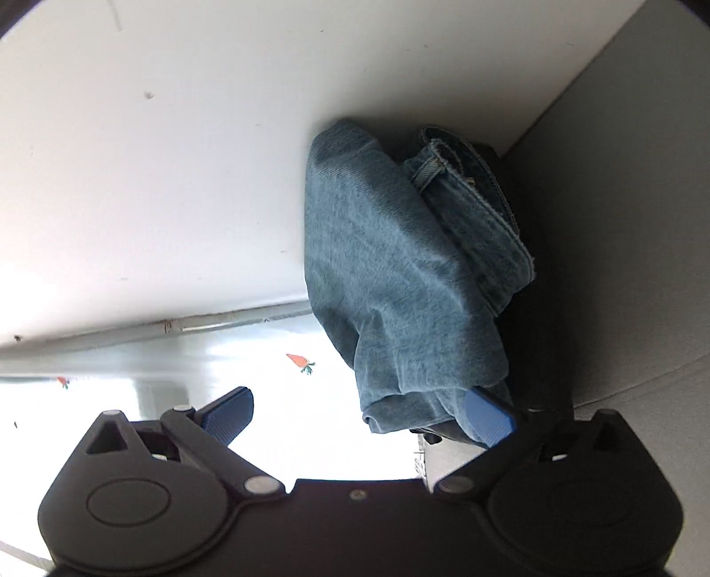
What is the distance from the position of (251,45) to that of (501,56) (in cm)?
10.5

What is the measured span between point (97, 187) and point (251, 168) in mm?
89

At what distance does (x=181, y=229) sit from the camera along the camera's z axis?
0.640 ft

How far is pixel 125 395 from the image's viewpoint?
384 mm

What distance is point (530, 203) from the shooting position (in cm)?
17.0

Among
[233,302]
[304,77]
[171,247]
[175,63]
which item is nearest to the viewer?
[175,63]

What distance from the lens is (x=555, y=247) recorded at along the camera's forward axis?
0.159 m

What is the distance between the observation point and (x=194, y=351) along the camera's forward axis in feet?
1.409

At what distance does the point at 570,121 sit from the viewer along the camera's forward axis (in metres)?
0.128

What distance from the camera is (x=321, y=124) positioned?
0.138 m

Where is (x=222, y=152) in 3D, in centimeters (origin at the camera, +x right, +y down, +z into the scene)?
(-6.9, -7.6, 13.9)

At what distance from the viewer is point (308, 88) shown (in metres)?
0.114

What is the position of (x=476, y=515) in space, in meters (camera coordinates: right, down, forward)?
(0.020, 0.036, 0.046)

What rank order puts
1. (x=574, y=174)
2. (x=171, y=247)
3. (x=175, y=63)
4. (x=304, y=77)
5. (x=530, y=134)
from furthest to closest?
(x=171, y=247) > (x=530, y=134) > (x=574, y=174) > (x=304, y=77) > (x=175, y=63)

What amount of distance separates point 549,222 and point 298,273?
0.856 ft

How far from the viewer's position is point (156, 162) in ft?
0.418

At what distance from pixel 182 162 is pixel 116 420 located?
0.411 ft

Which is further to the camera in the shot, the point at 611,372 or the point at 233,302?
the point at 233,302

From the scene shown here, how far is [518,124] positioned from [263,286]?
0.307 m

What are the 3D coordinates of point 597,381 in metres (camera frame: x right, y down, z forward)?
(0.133, 0.043, 0.149)

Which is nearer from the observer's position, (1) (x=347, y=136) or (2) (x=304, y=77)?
(2) (x=304, y=77)

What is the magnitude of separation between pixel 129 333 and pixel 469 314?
1.575 ft

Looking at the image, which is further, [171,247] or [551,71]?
[171,247]
